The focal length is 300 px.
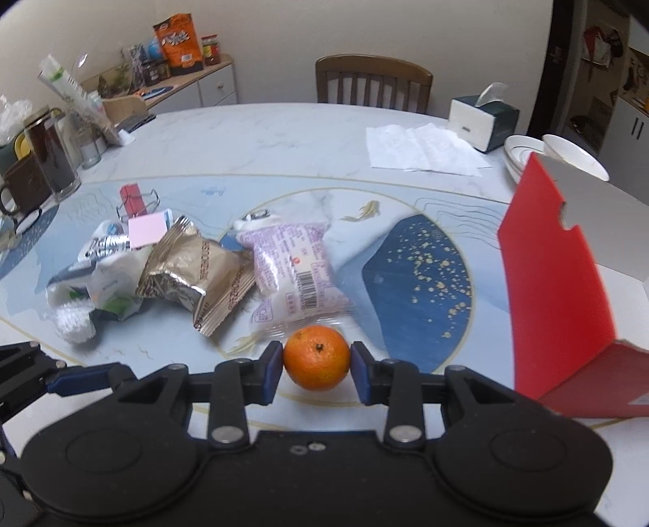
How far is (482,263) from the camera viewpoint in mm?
270

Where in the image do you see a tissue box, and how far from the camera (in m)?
(483, 118), 0.389 m

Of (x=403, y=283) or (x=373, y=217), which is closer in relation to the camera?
(x=403, y=283)

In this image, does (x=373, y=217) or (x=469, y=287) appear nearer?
(x=469, y=287)

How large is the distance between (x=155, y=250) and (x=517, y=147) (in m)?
0.50

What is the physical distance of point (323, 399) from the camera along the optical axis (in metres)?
0.19

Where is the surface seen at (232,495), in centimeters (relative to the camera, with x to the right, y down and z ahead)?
(-1.4, 3.7, 4.0)

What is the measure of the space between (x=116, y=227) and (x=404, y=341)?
0.32 meters

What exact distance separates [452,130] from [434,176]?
16.6 cm

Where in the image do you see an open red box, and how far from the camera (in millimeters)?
[556, 292], 160 millimeters

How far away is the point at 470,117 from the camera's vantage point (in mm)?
407

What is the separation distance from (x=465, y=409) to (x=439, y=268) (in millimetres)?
222

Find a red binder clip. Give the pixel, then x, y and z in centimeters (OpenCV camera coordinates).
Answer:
(132, 199), at (-21.3, -8.9, 29.2)

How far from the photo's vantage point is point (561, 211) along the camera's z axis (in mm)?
167

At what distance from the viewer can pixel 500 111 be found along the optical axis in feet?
1.27

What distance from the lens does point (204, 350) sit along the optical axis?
0.715ft

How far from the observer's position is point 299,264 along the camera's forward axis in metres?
0.22

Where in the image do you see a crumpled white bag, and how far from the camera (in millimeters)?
(102, 280), 191 millimeters

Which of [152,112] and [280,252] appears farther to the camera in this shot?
[152,112]

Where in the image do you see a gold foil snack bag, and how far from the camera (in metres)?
(195, 270), 0.221 metres

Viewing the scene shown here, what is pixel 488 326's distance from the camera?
0.22 metres

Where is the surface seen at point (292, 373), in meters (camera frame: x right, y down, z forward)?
(-0.012, 0.046, 0.138)

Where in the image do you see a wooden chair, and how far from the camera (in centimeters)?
[374, 66], 92.6 centimeters
